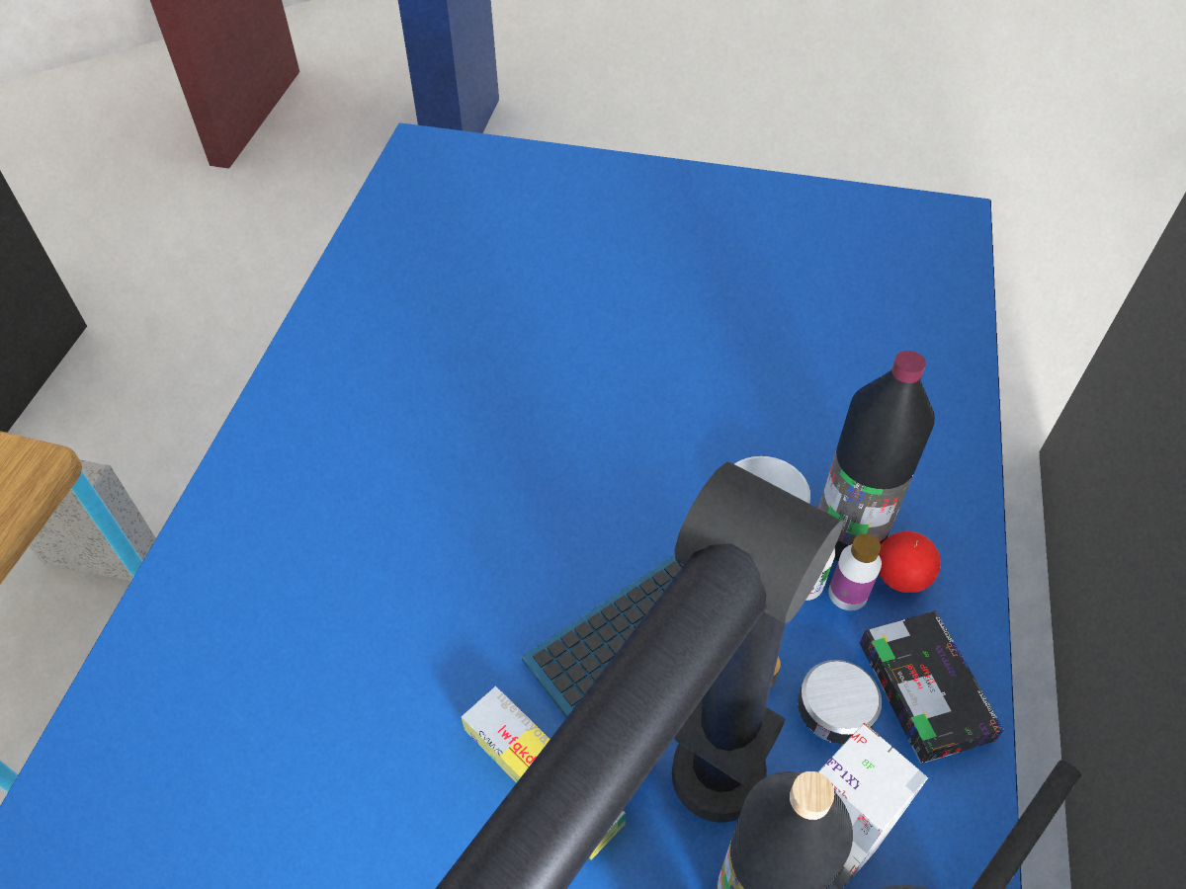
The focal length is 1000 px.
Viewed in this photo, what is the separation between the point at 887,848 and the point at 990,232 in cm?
100.8

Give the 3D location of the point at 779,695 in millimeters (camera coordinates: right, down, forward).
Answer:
(206, 278, 1104)

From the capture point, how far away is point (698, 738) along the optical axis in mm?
925

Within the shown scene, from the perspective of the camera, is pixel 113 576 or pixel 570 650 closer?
pixel 570 650

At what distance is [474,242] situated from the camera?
5.184 ft

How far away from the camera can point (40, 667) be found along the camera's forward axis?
1796 mm

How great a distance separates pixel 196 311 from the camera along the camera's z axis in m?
2.364

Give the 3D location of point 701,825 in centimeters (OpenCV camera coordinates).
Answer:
(11.0, 38.8, 101.7)

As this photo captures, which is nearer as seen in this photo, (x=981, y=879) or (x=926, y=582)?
(x=981, y=879)

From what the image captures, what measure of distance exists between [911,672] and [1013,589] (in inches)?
36.31

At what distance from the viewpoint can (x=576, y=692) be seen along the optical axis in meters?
1.089

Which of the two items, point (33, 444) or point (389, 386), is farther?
point (33, 444)

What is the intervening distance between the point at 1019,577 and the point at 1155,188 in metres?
1.370

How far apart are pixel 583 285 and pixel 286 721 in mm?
763

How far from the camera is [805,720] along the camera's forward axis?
42.25 inches

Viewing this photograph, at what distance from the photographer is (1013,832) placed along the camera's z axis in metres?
0.910

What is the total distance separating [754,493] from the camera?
23.88 inches
